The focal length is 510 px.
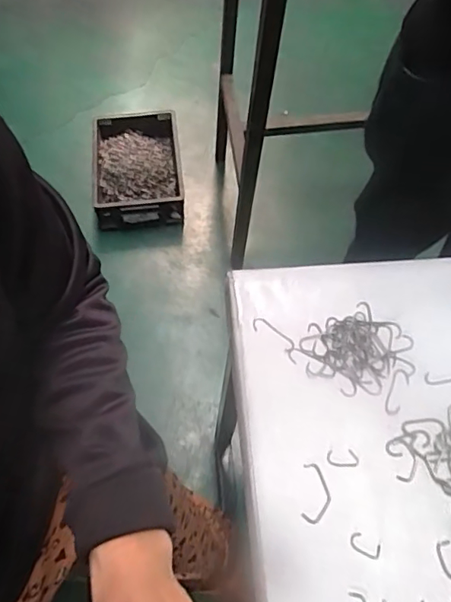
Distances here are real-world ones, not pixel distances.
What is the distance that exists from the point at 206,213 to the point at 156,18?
3.068ft

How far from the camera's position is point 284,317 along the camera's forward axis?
0.506m

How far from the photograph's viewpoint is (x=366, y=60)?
1.666 m

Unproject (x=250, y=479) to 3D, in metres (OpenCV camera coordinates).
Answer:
(0.017, 0.143, 0.454)

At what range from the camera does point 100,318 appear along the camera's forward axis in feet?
1.188

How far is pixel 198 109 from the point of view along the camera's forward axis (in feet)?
5.384

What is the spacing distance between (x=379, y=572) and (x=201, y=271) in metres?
1.024

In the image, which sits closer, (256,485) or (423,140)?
(256,485)

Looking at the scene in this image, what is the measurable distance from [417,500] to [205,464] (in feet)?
2.721

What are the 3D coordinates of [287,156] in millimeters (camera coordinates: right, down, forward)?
(187, -464, 1610)

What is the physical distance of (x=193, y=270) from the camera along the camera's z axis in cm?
139.7

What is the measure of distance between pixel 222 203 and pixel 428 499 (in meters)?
1.126

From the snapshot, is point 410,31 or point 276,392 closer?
point 276,392

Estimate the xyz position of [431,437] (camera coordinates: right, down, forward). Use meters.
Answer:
(0.166, 0.108, 0.470)

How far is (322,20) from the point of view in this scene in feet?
5.675

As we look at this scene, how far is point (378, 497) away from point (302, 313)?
0.161 metres

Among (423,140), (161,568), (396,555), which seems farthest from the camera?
(423,140)

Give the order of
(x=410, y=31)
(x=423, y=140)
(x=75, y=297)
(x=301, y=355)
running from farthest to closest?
(x=423, y=140), (x=410, y=31), (x=301, y=355), (x=75, y=297)

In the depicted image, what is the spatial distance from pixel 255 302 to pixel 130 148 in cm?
105.0

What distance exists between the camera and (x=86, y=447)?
31.0 centimetres

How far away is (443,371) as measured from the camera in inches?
19.48

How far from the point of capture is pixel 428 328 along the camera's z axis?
51.1 centimetres
